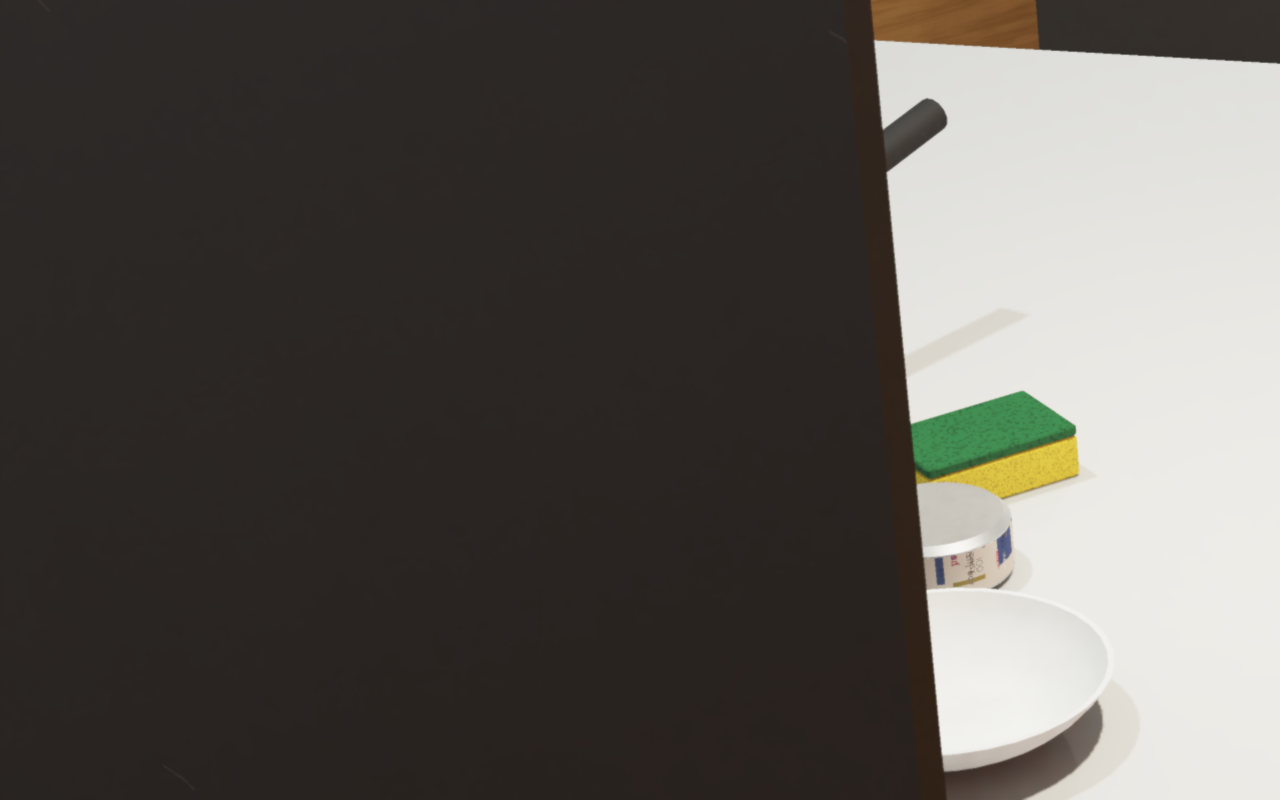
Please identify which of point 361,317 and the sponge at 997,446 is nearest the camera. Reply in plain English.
The nearer one is point 361,317.
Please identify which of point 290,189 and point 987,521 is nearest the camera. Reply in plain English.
The nearer one is point 290,189.
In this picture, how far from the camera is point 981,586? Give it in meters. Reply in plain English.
Roughly 2.05 metres from the viewpoint.
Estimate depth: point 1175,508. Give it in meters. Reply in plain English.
Its depth is about 2.13 metres.
